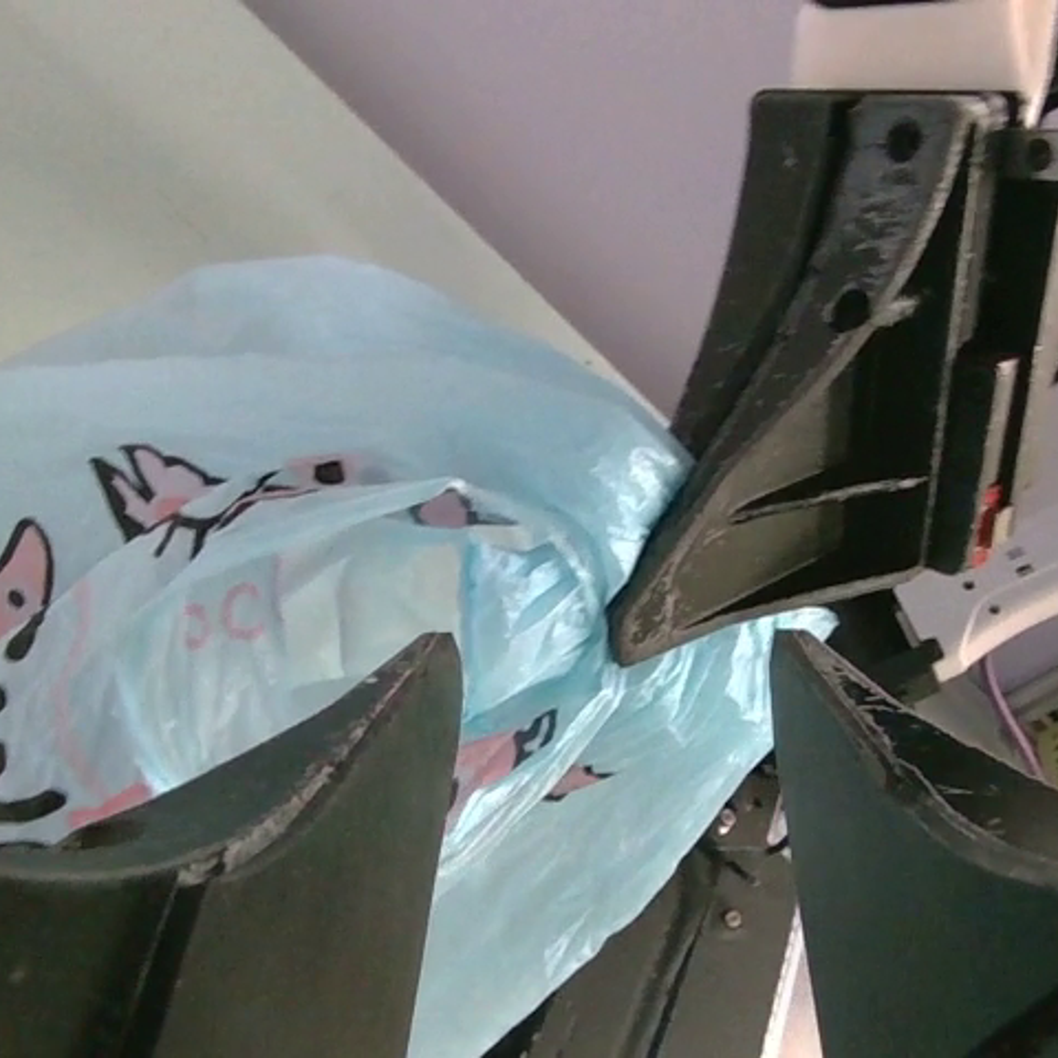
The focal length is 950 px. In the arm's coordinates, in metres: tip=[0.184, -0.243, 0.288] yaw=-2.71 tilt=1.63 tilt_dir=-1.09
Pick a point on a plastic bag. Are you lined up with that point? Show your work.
Plastic bag: at (190, 607)
Spot straight below the gripper: below the image
Error right in the image ≈ -0.055 m
Error up in the image ≈ 0.010 m
Image right, in the arm's axes = (cos(yaw), sin(yaw)) = (cos(-2.71), sin(-2.71)) = (-0.908, -0.418)
Image up, in the arm's axes = (-sin(yaw), cos(yaw)) = (0.418, -0.908)
Move = error right × image right + error up × image up = -0.055 × (-0.908, -0.418) + 0.010 × (0.418, -0.908) = (0.054, 0.014) m
Goal = tip + move = (0.184, -0.243) + (0.054, 0.014) = (0.238, -0.229) m
Distance to move = √(0.054² + 0.014²) = 0.056 m
Lined up (within 0.02 m)? 0.056 ≥ 0.02, so no
